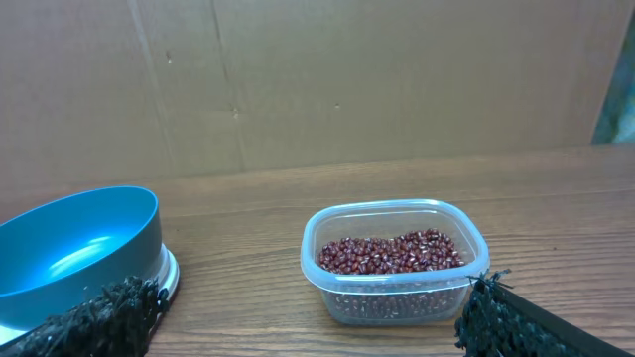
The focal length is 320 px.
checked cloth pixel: Not in frame
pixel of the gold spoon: No gold spoon in this image
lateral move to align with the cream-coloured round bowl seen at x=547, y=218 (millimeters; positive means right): Not in frame
